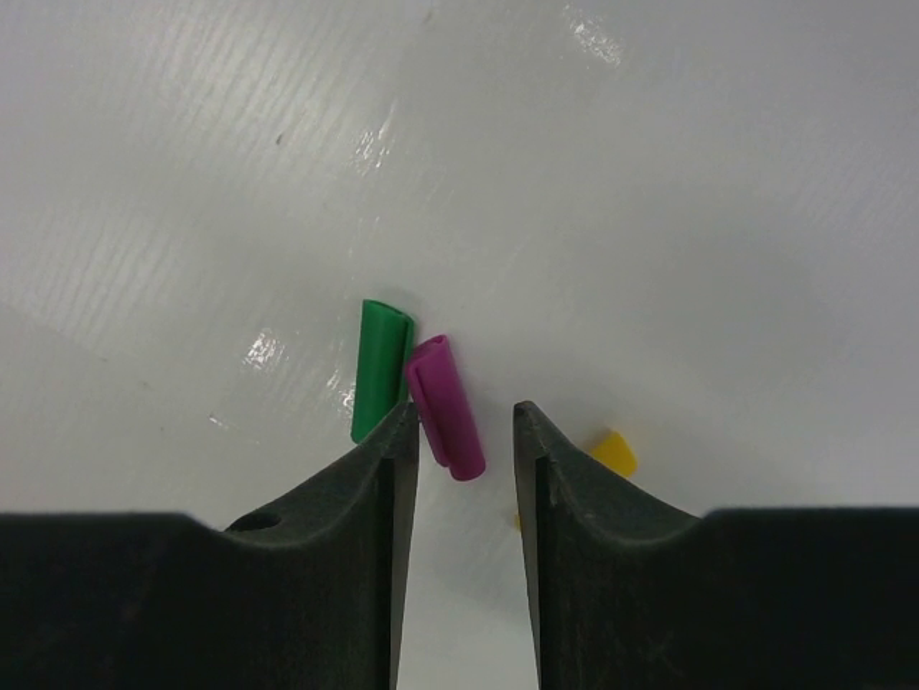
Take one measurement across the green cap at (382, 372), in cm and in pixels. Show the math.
Real size ≈ 1.3 cm
Endpoints: (357, 370), (404, 375)
Apparent size = √((404 - 357)² + (375 - 370)²) = 47 px
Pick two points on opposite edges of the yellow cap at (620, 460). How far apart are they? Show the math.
Real size ≈ 1.2 cm
Endpoints: (601, 441), (632, 472)
Apparent size = √((632 - 601)² + (472 - 441)²) = 44 px
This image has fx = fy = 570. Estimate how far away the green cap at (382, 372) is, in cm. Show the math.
Distance from the camera = focal length × real size / apparent size = 570 × 1.3 / 47 = 15.8 cm
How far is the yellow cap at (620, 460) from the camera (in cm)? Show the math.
Distance from the camera = focal length × real size / apparent size = 570 × 1.2 / 44 = 15.5 cm
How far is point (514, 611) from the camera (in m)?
0.185
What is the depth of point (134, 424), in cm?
17.0
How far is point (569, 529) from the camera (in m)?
0.070
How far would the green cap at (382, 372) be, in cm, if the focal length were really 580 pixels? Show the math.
Distance from the camera = focal length × real size / apparent size = 580 × 1.3 / 47 = 16.0 cm
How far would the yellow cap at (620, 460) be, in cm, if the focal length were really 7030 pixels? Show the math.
Distance from the camera = focal length × real size / apparent size = 7030 × 1.2 / 44 = 191.7 cm
